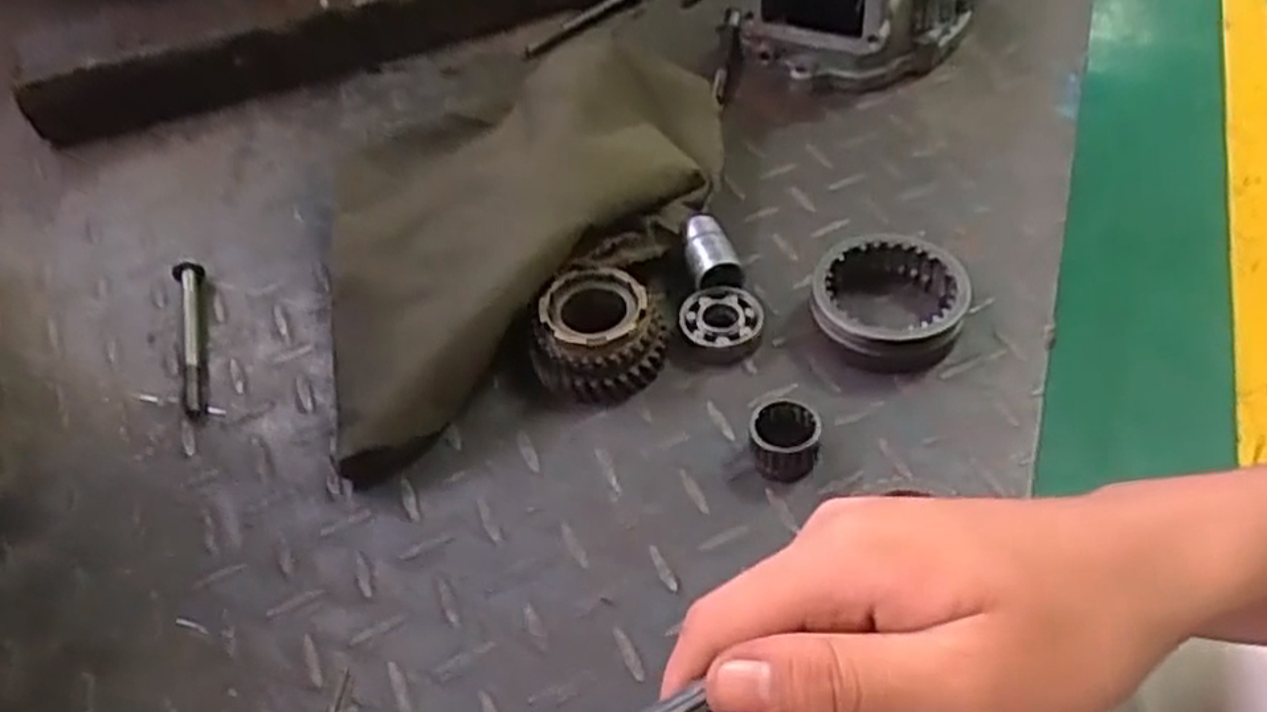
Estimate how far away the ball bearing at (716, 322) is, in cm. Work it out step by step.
Opposite edges: (678, 318), (765, 318)
Physical size: about 4.1 cm
Apparent size = 765 - 678 = 87 px
Focal length: about 950 px
Distance from the camera = focal length * physical size / apparent size = 950 * 4.1 / 87 = 44.8 cm
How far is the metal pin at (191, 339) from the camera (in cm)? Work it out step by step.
Opposite edges: (188, 261), (189, 418)
Physical size: about 7.9 cm
Apparent size = sqrt((189 - 188)^2 + (418 - 261)^2) = 157 px
Distance from the camera = focal length * physical size / apparent size = 950 * 7.9 / 157 = 47.8 cm
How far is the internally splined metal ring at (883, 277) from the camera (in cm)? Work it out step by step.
Opposite edges: (810, 300), (972, 300)
Physical size: about 7.6 cm
Apparent size = 972 - 810 = 162 px
Distance from the camera = focal length * physical size / apparent size = 950 * 7.6 / 162 = 44.6 cm
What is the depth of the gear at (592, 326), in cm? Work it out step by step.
Opposite edges: (530, 335), (670, 335)
Physical size: about 6.6 cm
Apparent size = 670 - 530 = 140 px
Distance from the camera = focal length * physical size / apparent size = 950 * 6.6 / 140 = 44.8 cm
